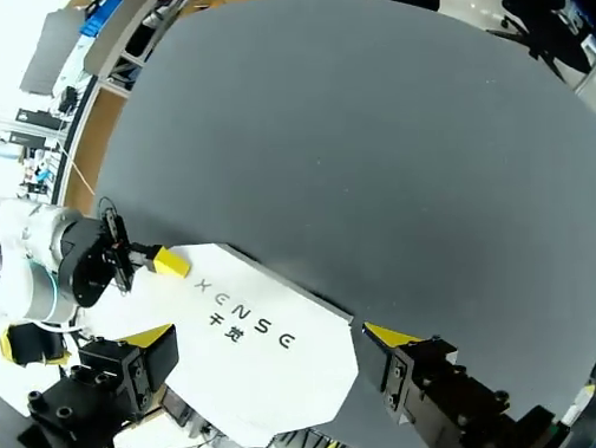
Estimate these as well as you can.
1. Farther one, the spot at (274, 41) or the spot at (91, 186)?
The spot at (91, 186) is more distant.
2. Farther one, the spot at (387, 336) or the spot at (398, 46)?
The spot at (398, 46) is more distant.
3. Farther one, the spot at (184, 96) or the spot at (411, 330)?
The spot at (184, 96) is more distant.
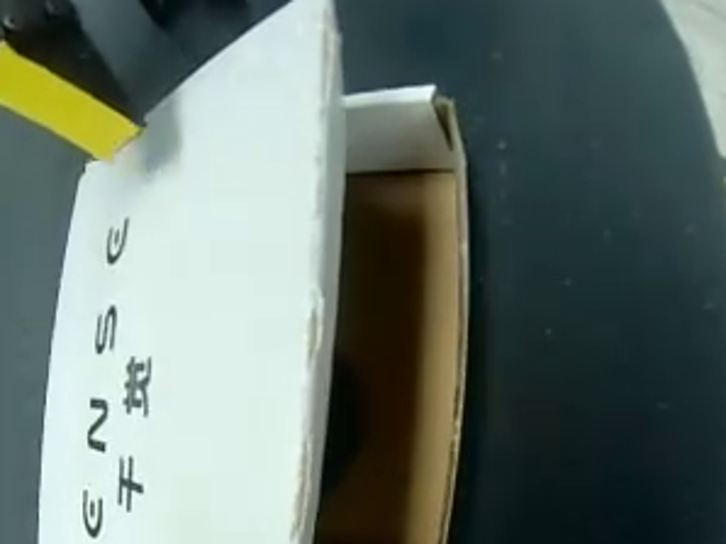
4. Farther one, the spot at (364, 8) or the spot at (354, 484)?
The spot at (364, 8) is more distant.
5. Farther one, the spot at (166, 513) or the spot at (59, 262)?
The spot at (59, 262) is more distant.
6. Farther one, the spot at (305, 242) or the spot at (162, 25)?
The spot at (162, 25) is more distant.
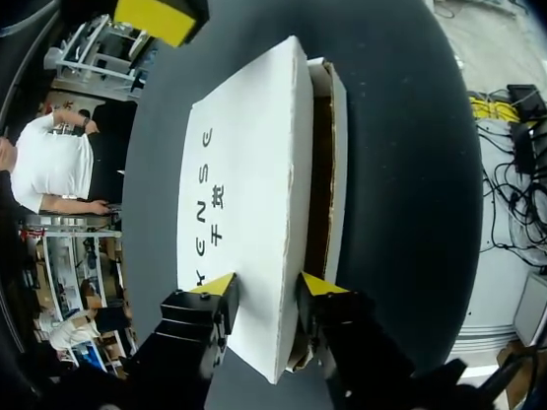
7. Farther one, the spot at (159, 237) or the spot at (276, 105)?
The spot at (159, 237) is more distant.
